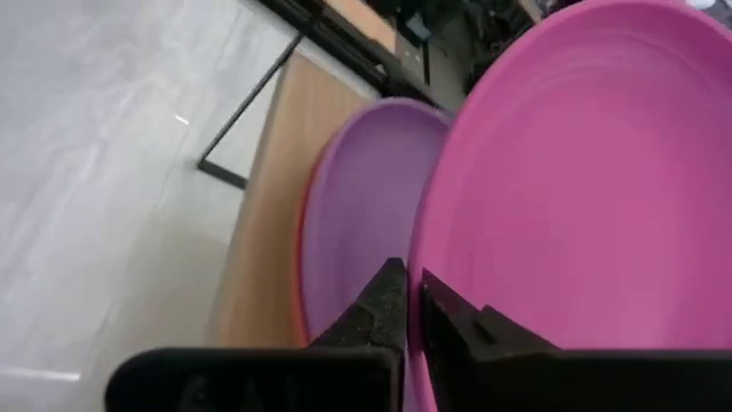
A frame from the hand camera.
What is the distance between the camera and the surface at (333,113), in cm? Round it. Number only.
21

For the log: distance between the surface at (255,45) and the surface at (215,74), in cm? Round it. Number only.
7

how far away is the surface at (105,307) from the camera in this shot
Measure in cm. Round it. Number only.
22

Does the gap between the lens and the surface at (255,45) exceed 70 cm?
No

